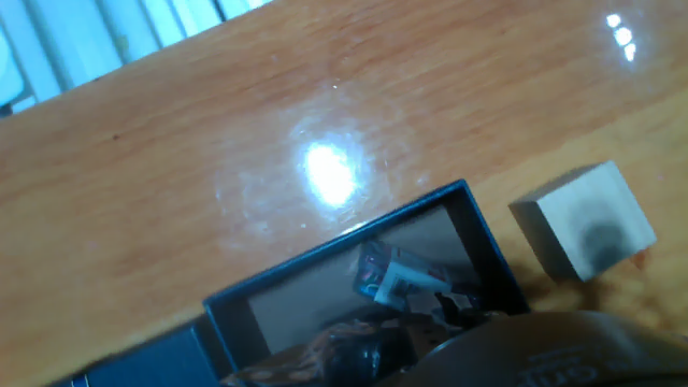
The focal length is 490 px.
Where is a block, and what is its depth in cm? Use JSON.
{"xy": [582, 219], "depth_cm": 26.6}
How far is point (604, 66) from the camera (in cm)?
32.1
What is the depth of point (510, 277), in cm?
24.2
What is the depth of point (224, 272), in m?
0.32
